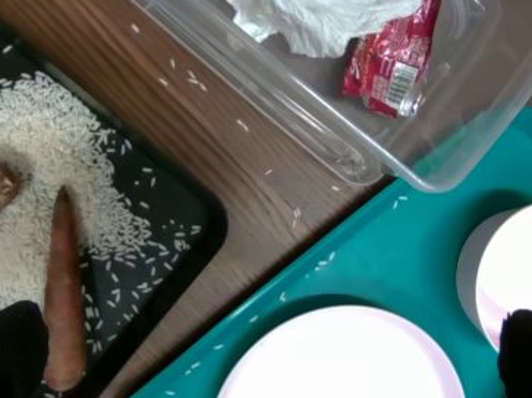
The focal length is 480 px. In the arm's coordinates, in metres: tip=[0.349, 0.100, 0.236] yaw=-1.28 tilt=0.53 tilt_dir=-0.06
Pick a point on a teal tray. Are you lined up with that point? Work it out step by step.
Teal tray: pixel (380, 264)
Going straight down, the gripper lands at: (204, 221)
Gap right in the image ≈ 0.129 m
Gap up in the image ≈ -0.032 m
Image right, in the arm's axes = (cos(yaw), sin(yaw)) = (cos(-1.28), sin(-1.28)) = (0.287, -0.958)
Image up, in the arm's axes = (-sin(yaw), cos(yaw)) = (0.958, 0.287)
Move = gap right · image right + gap up · image up = 0.129 · (0.287, -0.958) + (-0.032) · (0.958, 0.287) = (0.006, -0.133) m
New position = tip + move = (0.349, 0.100) + (0.006, -0.133) = (0.355, -0.033) m
Distance to move = √(0.006² + (-0.133)²) = 0.133 m
Lined up (within 0.02 m)? 0.133 ≥ 0.02, so no
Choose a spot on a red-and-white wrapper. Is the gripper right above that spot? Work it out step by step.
Red-and-white wrapper: pixel (386, 70)
Going straight down, the gripper lands at: (204, 221)
Gap right in the image ≈ 0.123 m
Gap up in the image ≈ 0.106 m
Image right, in the arm's axes = (cos(yaw), sin(yaw)) = (cos(-1.28), sin(-1.28)) = (0.287, -0.958)
Image up, in the arm's axes = (-sin(yaw), cos(yaw)) = (0.958, 0.287)
Move = gap right · image right + gap up · image up = 0.123 · (0.287, -0.958) + 0.106 · (0.958, 0.287) = (0.137, -0.087) m
New position = tip + move = (0.349, 0.100) + (0.137, -0.087) = (0.486, 0.013) m
Distance to move = √(0.137² + (-0.087)²) = 0.162 m
Lined up (within 0.02 m)? 0.162 ≥ 0.02, so no
